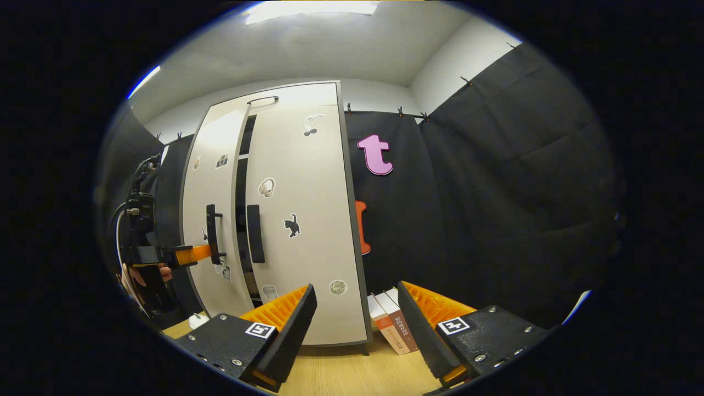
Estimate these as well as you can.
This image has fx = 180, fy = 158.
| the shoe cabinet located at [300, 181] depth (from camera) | 39.3 cm |
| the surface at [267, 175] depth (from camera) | 38.3 cm |
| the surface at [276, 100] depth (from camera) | 44.9 cm |
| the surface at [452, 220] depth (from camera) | 87.0 cm |
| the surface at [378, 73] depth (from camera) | 154.3 cm |
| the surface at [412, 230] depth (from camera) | 89.0 cm |
